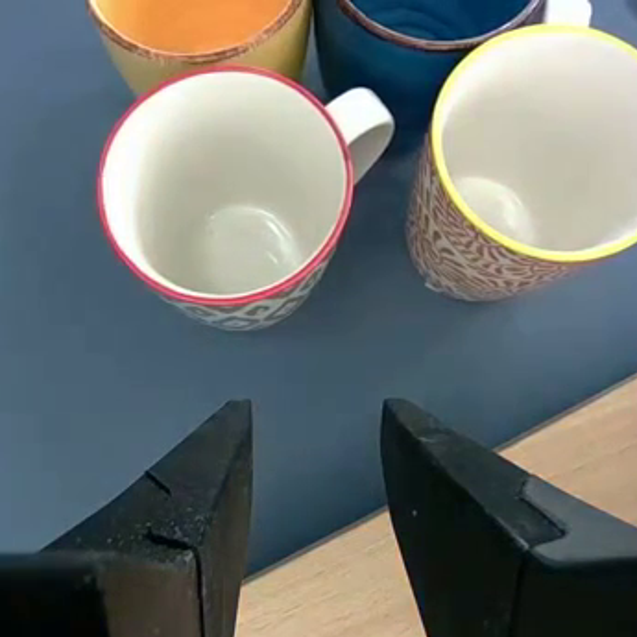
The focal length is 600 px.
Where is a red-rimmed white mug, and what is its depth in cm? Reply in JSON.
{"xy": [233, 159], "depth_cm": 25.2}
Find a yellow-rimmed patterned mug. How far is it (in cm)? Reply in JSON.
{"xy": [554, 156], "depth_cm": 25.3}
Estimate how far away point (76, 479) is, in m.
0.286
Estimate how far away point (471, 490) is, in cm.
7.0
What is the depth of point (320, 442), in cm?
28.6
